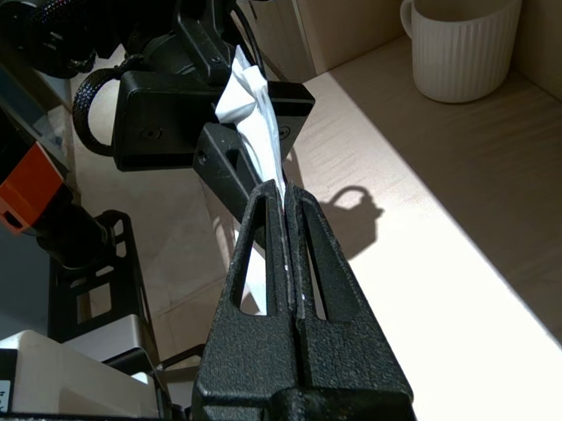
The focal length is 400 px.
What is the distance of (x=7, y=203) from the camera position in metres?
0.494

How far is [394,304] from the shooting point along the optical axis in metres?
0.323

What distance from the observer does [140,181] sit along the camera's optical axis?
6.136 feet

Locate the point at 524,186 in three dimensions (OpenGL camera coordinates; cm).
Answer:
(20.5, 2.0, -35.6)

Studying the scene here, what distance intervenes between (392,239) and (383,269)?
0.101ft

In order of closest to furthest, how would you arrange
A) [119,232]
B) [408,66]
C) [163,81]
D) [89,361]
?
[163,81] → [89,361] → [408,66] → [119,232]

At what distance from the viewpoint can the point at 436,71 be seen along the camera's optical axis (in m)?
0.411

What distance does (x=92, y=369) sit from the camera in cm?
39.1

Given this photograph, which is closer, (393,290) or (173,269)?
(393,290)

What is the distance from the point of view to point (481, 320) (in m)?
0.298

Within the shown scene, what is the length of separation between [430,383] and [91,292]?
1.747ft

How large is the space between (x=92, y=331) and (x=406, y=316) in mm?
461

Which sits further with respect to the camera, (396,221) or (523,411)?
(396,221)

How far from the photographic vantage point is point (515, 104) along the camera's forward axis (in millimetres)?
409

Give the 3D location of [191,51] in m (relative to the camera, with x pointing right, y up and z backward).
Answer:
(-0.050, 0.087, -0.214)

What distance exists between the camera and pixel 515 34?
0.398m

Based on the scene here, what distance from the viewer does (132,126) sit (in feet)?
0.621

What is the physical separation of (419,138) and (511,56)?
4.68 inches

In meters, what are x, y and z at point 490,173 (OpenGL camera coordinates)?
(0.186, 0.033, -0.373)

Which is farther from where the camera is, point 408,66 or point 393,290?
point 408,66

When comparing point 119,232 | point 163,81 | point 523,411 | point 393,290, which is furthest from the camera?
point 119,232

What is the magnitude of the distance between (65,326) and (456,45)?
2.063ft

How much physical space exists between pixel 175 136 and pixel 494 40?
1.068 feet
